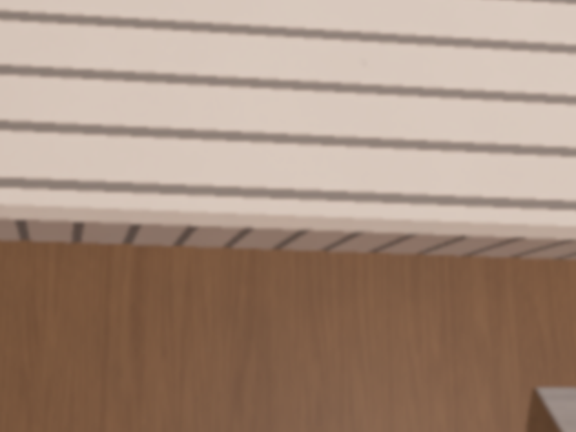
The actual distance between the spot at pixel x=178, y=419 and the spot at pixel x=151, y=253 is close to 0.152 metres.
The depth of the spot at pixel x=306, y=391 is 1.009 metres.
The spot at pixel x=395, y=209 appears at a camera distance of 0.180 metres.
The distance from the camera to the spot at pixel x=151, y=253 is 0.998 metres.
Measured in 3D, the distance from the spot at pixel x=107, y=262 to the spot at pixel x=306, y=391 is 0.219 metres.
